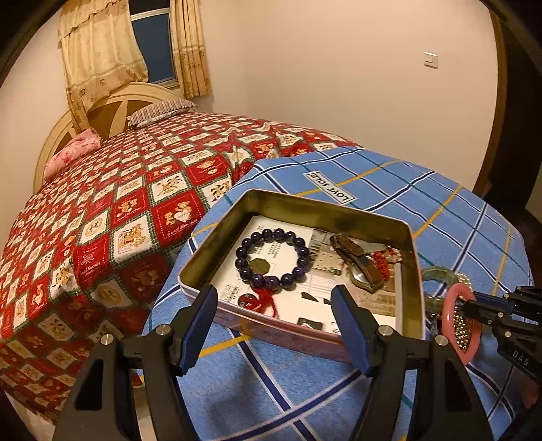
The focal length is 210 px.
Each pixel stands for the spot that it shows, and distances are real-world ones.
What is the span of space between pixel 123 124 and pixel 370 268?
221.5 centimetres

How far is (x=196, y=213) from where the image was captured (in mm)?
338

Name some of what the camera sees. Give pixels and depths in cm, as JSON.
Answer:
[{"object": "open pink rectangular tin box", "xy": [301, 334], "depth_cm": 12.8}, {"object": "brown leather strap watch", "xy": [359, 258], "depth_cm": 20.5}]

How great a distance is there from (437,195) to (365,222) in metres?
0.237

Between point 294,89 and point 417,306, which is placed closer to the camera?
point 417,306

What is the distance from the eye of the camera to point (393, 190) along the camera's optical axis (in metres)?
0.327

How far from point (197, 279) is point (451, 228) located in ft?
1.207

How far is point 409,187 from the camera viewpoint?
0.330 metres

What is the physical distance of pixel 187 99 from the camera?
169.6 centimetres

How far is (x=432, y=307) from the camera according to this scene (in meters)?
0.154

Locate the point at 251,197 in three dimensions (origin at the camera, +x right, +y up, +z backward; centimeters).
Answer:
(-2.7, 4.4, -25.2)

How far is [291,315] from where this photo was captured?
0.175 metres

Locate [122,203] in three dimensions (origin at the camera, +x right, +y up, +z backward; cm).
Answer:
(-32.0, 6.5, -35.4)

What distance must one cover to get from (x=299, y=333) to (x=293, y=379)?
4.5 cm

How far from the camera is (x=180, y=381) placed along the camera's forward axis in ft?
0.409

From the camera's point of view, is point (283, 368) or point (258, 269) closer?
point (283, 368)

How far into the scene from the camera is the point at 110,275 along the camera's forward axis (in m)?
0.268
